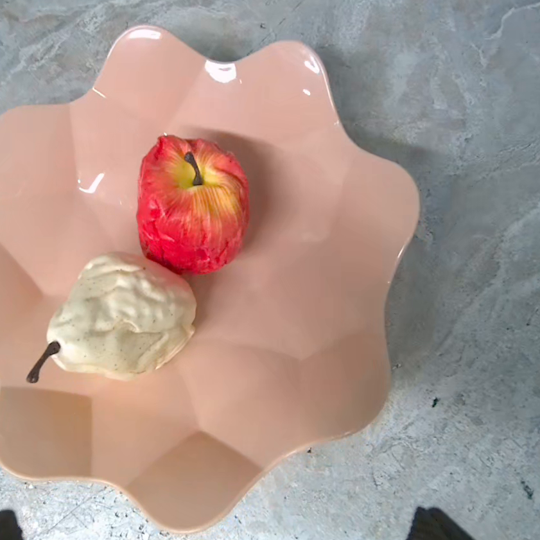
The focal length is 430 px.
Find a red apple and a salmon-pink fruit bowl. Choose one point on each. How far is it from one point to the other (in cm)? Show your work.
Red apple: at (191, 183), depth ≈ 22.1 cm
Salmon-pink fruit bowl: at (276, 381), depth ≈ 23.8 cm
Difference across the image ≈ 10.8 cm
Depth difference = 23.8 - 22.1 = 1.7 cm
Straight-line distance = √(difference across the image² + depth difference²) = √(10.8² + 1.7²) = 10.9 cm
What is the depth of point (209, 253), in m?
0.23
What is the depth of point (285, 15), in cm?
31.8
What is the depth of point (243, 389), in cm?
24.6
